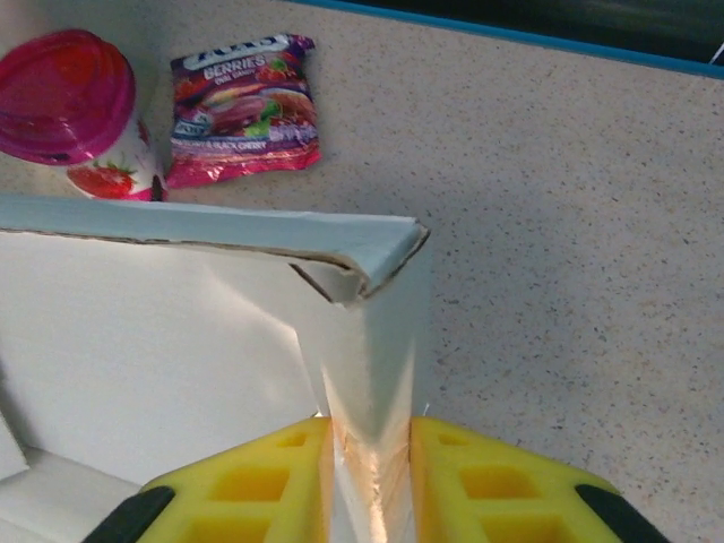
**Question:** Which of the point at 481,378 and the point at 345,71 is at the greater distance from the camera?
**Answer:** the point at 345,71

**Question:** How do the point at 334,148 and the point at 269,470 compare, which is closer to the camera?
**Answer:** the point at 269,470

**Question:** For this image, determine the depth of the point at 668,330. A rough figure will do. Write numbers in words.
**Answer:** thirty centimetres

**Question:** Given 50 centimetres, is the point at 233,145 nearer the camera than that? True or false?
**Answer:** true

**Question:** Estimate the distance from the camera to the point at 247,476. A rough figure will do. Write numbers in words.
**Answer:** seven centimetres

